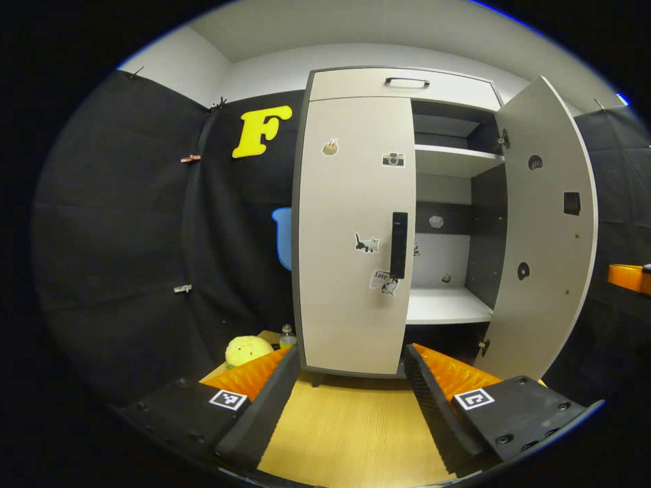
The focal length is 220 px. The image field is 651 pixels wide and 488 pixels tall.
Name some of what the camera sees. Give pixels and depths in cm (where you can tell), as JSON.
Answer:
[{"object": "shoe cabinet", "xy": [355, 223], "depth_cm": 44.7}, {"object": "wood-grain floor", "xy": [351, 427]}, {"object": "matt dark handle", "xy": [399, 245], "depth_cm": 39.6}, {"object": "fuzzy plush toy", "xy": [246, 349], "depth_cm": 66.6}]

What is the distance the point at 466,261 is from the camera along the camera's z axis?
2.113 feet

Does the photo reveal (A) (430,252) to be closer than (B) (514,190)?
No

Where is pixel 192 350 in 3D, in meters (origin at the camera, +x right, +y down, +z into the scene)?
(-0.745, 0.640, 0.890)

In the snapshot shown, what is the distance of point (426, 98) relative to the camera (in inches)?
14.57

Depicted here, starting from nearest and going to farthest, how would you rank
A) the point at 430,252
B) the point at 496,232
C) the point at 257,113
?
the point at 496,232, the point at 430,252, the point at 257,113

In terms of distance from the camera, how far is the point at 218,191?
3.037 ft

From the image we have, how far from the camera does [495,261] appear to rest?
0.446m

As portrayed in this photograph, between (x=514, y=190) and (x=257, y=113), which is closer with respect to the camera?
(x=514, y=190)

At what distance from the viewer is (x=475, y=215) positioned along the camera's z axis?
58.3 cm

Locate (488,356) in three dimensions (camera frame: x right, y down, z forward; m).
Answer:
(0.414, 0.338, 0.376)

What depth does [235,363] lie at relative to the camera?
62.2cm

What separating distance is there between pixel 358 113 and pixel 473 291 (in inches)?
26.94

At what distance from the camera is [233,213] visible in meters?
0.926

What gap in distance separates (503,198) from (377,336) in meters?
0.504

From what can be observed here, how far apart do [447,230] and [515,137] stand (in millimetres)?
425

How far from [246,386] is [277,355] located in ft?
0.144

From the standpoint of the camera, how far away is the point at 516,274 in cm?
33.2
